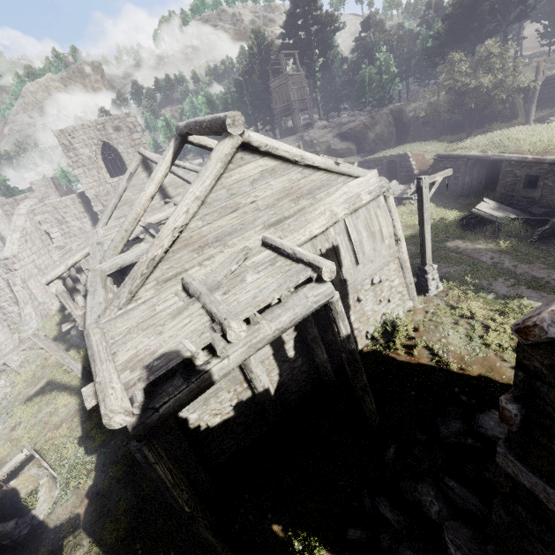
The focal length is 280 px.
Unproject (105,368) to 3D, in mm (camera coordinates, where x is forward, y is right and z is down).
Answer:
(4918, -3000, 1585)

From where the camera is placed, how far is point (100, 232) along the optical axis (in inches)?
613

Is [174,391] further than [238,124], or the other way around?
[238,124]

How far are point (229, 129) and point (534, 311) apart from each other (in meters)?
5.83

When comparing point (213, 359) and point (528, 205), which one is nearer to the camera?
point (213, 359)

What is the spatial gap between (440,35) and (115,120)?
1599 inches

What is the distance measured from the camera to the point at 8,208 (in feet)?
88.9

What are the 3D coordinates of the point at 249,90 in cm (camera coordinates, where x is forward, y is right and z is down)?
(4384, -440, -2899)

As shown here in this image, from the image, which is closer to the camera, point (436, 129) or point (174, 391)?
point (174, 391)

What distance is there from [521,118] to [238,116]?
1289 inches

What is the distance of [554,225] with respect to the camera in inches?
523

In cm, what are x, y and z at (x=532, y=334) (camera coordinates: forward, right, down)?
(245, 221, 50)

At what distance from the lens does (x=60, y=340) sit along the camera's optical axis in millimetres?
18302

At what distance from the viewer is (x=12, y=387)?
15.9 meters

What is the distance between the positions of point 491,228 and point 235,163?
15.0 metres

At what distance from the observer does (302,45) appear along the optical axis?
38278 mm

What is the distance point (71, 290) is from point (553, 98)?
41774 mm

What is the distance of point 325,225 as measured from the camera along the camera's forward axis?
828 cm

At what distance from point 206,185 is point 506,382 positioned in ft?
32.0

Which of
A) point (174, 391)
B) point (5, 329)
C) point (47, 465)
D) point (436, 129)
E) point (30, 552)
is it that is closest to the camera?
point (174, 391)

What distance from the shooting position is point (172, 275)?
6573mm

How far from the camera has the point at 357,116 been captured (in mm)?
31981

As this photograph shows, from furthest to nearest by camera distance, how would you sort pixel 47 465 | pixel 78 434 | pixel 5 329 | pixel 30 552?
1. pixel 5 329
2. pixel 78 434
3. pixel 47 465
4. pixel 30 552
